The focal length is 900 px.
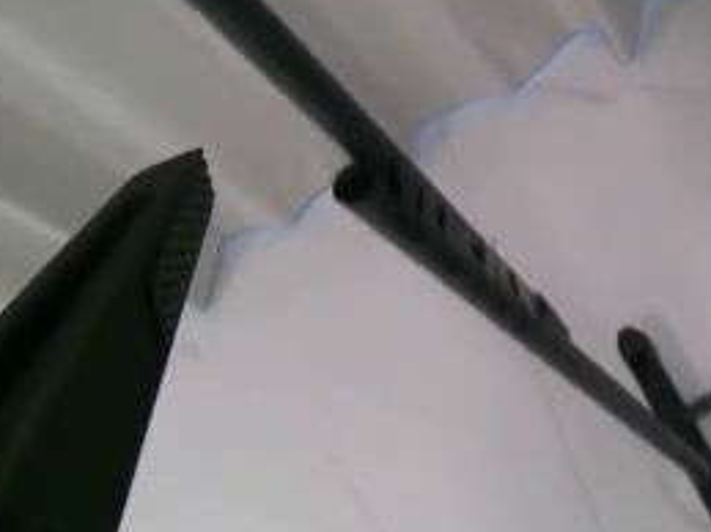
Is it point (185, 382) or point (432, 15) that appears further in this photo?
point (185, 382)

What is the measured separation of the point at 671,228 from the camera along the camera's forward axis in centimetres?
113.5

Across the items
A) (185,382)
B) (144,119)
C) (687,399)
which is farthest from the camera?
(185,382)

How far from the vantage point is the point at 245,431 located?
137.0 centimetres

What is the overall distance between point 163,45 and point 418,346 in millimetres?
527

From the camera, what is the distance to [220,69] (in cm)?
118.7

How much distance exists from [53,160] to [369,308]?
47.9 centimetres

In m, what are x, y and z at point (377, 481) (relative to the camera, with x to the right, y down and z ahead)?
(0.034, 0.286, 1.219)

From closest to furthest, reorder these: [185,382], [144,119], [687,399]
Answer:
1. [687,399]
2. [144,119]
3. [185,382]

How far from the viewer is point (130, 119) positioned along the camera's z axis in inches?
48.45

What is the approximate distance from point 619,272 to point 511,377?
19.7 cm

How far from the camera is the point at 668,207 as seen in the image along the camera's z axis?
3.774 feet

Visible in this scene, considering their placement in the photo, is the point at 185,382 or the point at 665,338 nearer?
the point at 665,338

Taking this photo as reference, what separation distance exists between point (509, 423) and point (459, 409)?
0.250 feet

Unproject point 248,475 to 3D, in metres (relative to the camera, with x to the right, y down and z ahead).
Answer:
(-0.147, 0.299, 1.335)

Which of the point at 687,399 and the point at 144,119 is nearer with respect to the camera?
the point at 687,399

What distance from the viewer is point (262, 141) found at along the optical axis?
132.5 cm

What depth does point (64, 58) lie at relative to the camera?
1.118 m

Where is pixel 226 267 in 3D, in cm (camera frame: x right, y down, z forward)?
(-20.7, 0.0, 152.9)

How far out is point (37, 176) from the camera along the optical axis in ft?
4.072

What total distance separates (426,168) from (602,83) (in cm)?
30.1

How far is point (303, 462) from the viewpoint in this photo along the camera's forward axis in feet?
4.245

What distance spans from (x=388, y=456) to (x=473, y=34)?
604 millimetres
